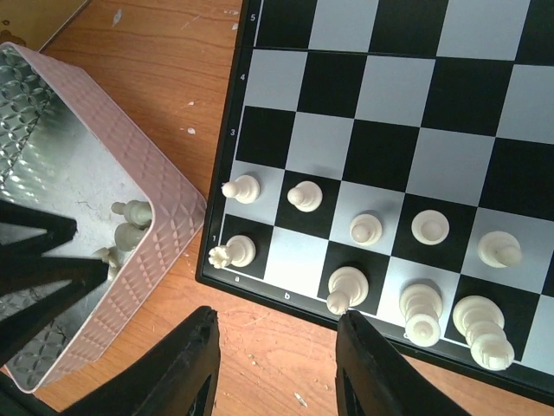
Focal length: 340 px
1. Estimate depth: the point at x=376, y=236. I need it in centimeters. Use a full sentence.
Looking through the camera, the point at x=376, y=236 is about 16.2 cm away.
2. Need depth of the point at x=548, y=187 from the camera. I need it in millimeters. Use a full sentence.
The point at x=548, y=187 has a depth from the camera of 141 mm.
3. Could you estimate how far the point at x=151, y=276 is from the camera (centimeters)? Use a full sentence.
The z-distance from the camera to the point at x=151, y=276 is 22.1 cm.
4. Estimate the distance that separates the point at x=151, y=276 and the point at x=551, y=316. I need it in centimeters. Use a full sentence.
The direct distance between the point at x=151, y=276 and the point at x=551, y=316 works out to 21.4 cm.
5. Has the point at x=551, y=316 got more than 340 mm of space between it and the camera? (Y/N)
N
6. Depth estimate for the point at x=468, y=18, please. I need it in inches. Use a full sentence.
From the lens, the point at x=468, y=18 is about 5.9 in away.
